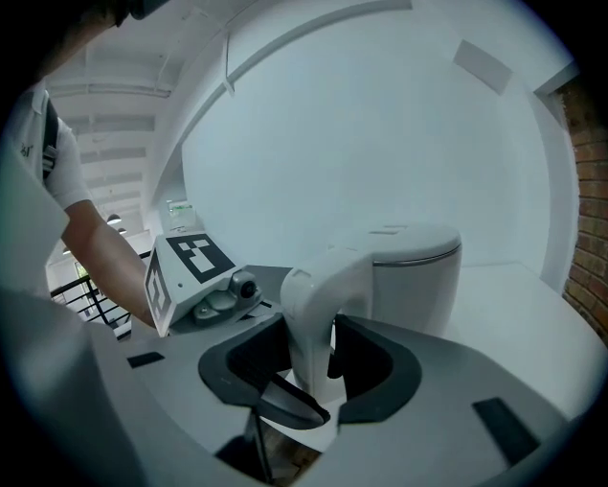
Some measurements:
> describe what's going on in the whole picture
a fisheye view from a gripper shows its dark jaws around the curved white part of a rounded white container or appliance, in front of a plain white wall. on the left there's a person's arm and another device with black and white square markers, and a strip of brick wall shows on the right.
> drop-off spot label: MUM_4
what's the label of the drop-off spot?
it's MUM_4
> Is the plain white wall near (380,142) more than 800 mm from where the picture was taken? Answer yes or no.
No.
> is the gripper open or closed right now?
it's partly open, with its dark jaws on either side of a white curved part.
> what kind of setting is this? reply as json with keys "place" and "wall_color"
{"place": "indoors", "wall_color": "white"}
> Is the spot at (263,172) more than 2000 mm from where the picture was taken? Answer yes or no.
No.
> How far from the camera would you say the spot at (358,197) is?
About 531 mm.
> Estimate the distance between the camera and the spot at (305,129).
About 540 mm.
